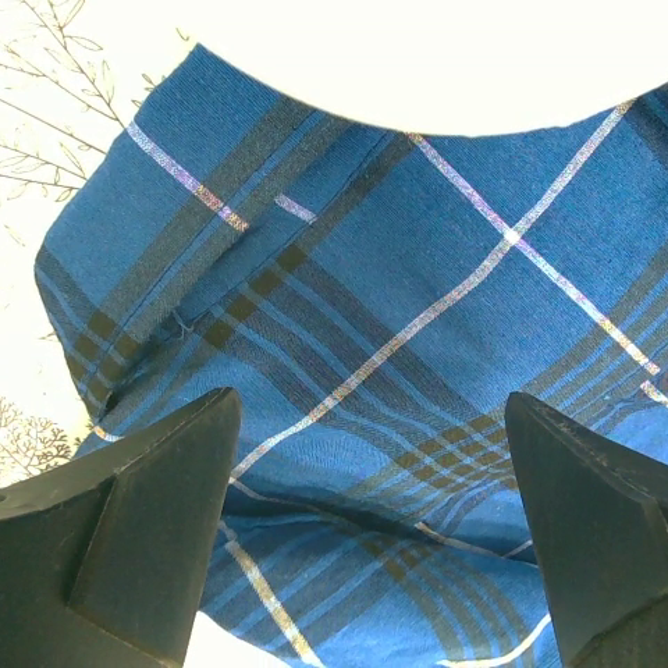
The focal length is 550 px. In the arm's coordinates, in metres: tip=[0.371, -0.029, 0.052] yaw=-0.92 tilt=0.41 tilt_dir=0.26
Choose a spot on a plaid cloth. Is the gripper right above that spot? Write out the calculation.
Plaid cloth: pixel (624, 265)
Spot straight below the gripper: (362, 373)
Gap right in the image ~ 0.076 m
Gap up in the image ~ 0.031 m
Image right, in the arm's axes = (cos(yaw), sin(yaw)) = (cos(-0.92), sin(-0.92)) = (0.606, -0.796)
Image up, in the arm's axes = (-sin(yaw), cos(yaw)) = (0.796, 0.606)
Move = gap right * image right + gap up * image up = 0.076 * (0.606, -0.796) + 0.031 * (0.796, 0.606) = (0.071, -0.042) m
New position = tip + move = (0.371, -0.029) + (0.071, -0.042) = (0.442, -0.071) m
Length of the move = sqrt(0.071**2 + (-0.042)**2) = 0.082 m
Lined up (within 0.02 m)? 0.082 >= 0.02, so no
